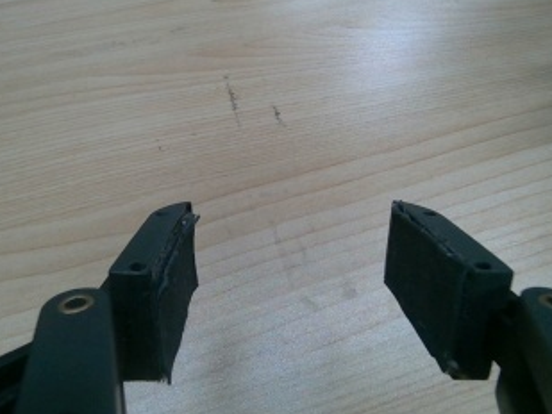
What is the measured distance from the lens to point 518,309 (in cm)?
7.0

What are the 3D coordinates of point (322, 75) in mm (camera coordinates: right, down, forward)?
(26, -74, 220)

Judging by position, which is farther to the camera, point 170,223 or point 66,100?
point 66,100

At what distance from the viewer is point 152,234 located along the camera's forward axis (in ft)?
0.274

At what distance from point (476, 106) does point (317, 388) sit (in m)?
0.165

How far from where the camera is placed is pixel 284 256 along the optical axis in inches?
6.28

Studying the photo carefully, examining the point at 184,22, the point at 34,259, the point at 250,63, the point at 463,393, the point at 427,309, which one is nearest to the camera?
the point at 427,309

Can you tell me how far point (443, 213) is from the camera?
0.570 feet

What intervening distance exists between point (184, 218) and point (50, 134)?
14.4 cm

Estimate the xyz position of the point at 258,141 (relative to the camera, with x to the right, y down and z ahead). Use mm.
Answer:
(-9, -32, 193)

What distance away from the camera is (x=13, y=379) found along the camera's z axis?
0.202ft

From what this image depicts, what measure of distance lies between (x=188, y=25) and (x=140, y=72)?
0.051m

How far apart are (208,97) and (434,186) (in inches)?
4.88

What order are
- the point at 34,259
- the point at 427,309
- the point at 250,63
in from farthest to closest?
the point at 250,63, the point at 34,259, the point at 427,309

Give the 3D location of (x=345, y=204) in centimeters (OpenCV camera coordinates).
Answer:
(3.1, -0.1, 17.4)

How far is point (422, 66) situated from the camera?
0.741 ft

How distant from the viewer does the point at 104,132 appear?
0.638ft

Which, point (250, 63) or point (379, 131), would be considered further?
point (250, 63)

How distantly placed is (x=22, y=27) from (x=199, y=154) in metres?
0.168

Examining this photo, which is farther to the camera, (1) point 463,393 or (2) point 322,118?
(2) point 322,118

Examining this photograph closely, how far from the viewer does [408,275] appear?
0.094 m

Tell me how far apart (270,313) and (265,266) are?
0.75 inches

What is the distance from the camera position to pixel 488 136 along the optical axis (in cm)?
19.7
